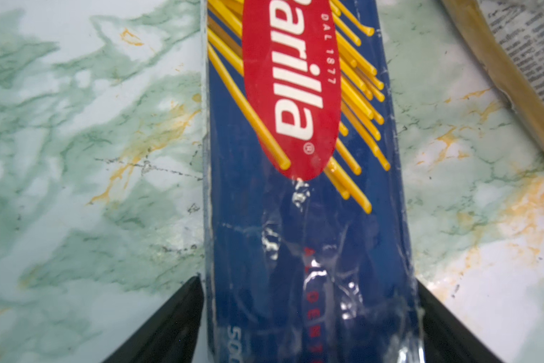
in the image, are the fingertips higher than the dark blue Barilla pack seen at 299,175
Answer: no
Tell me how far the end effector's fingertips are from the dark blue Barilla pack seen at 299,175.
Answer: 1.9 inches
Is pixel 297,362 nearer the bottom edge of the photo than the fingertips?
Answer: yes
